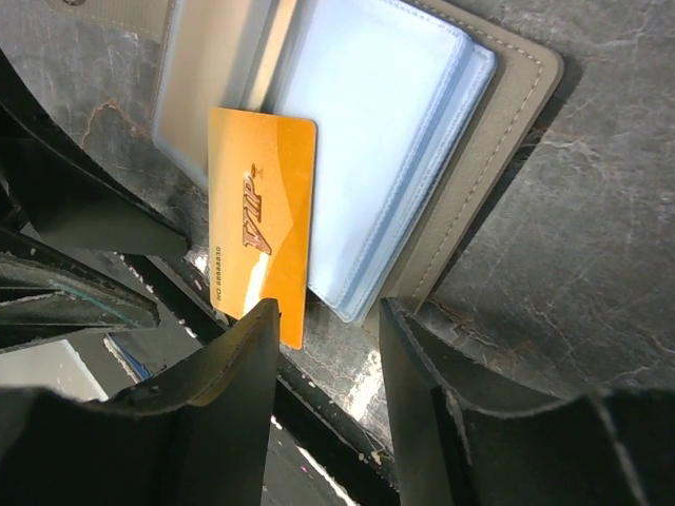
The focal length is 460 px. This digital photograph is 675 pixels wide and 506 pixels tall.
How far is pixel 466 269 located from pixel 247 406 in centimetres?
7.7

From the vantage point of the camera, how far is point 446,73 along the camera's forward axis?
118mm

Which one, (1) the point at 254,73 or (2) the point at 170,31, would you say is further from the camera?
(2) the point at 170,31

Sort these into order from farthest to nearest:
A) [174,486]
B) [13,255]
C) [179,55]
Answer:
[179,55]
[13,255]
[174,486]

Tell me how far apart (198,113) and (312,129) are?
2.61 inches

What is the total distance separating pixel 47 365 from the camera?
1.299ft

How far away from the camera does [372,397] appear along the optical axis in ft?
0.56

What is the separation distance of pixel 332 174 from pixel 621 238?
3.27 inches

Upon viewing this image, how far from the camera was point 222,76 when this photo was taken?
176 mm

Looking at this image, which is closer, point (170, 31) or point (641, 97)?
point (641, 97)

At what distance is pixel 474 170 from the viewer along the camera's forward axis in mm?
126

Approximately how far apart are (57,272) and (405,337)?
0.13 metres

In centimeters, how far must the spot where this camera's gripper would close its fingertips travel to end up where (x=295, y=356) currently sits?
5.3

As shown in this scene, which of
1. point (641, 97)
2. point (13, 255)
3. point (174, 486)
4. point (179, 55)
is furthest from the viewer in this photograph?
point (179, 55)

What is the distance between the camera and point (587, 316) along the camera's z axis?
11.8 centimetres

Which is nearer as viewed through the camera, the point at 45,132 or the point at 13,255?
the point at 13,255

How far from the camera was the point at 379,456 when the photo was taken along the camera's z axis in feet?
0.60

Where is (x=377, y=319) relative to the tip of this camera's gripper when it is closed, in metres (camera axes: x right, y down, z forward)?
(0.016, 0.005, 0.006)

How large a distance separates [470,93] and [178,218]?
0.529 feet

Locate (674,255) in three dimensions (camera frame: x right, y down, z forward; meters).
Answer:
(0.077, 0.001, 0.104)

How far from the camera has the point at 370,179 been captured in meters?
0.14

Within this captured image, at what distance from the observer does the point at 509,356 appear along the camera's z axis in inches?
5.24

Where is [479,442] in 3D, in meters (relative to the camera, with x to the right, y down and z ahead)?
(0.015, 0.021, 0.049)

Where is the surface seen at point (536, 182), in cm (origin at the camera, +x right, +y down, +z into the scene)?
(5.2, -1.8, 12.0)

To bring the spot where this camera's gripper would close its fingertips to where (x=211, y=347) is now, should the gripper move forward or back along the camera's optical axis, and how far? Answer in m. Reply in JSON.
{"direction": "back", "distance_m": 0.050}

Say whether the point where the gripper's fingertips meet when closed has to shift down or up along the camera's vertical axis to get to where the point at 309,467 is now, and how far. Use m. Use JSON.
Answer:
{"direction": "down", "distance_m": 0.077}

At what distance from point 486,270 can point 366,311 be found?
0.139 feet
